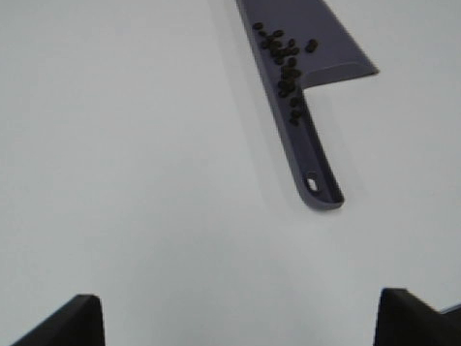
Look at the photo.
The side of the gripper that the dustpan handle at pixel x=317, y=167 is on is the right.
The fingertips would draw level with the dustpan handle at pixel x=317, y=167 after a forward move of 28.1 centimeters.
